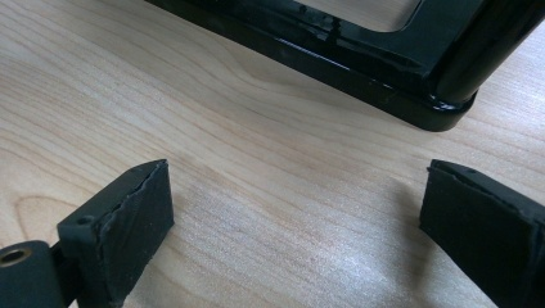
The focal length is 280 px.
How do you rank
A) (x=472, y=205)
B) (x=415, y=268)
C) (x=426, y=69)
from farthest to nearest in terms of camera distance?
(x=426, y=69)
(x=415, y=268)
(x=472, y=205)

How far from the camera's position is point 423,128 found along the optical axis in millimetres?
115

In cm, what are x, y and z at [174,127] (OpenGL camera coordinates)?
(-4.1, 1.1, -11.7)

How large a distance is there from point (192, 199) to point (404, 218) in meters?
0.076

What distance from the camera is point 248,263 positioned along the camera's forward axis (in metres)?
0.092

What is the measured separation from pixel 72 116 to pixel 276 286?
0.111 metres

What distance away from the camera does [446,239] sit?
7.8 cm

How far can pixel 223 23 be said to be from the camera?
0.448ft

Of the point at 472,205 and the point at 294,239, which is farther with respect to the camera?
the point at 294,239

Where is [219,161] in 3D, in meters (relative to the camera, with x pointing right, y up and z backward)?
(-0.021, -0.003, -0.110)

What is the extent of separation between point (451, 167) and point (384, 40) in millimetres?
68

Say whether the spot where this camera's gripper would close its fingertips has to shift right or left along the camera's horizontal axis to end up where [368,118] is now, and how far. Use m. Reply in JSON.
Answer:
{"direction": "right", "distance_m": 0.032}

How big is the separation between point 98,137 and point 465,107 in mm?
147

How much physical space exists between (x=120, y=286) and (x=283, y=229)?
0.052 m

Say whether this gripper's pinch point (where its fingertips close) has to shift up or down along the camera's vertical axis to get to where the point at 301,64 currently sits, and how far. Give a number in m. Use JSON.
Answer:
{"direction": "up", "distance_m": 0.047}

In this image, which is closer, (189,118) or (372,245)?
(372,245)

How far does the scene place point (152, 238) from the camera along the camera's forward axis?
7.4 cm

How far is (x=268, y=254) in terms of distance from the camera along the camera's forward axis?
3.68 inches

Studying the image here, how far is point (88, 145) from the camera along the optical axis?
0.374 feet

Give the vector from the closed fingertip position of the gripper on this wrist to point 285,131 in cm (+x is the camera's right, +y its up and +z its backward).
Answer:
(-0.3, 1.6, -0.3)

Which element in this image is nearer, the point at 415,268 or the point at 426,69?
the point at 415,268

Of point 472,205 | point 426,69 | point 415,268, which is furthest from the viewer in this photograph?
point 426,69

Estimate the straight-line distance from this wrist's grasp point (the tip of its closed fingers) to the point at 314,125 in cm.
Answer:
2.1

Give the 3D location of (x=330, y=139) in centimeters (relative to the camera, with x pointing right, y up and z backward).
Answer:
(2.4, 0.6, -11.4)

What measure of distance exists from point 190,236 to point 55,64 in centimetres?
11.3

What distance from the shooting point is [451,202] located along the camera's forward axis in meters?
0.075

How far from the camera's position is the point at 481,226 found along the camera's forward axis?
67 mm
